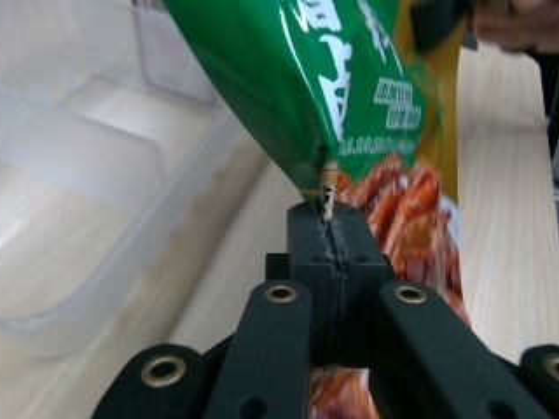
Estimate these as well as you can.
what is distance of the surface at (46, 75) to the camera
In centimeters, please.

25.3 centimeters

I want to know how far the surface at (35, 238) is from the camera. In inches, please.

7.7 inches

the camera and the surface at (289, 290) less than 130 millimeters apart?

yes

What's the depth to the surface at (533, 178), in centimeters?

28.7 centimeters

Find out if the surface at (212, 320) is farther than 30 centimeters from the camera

no

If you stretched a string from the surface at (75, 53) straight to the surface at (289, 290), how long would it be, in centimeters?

27.5 centimeters

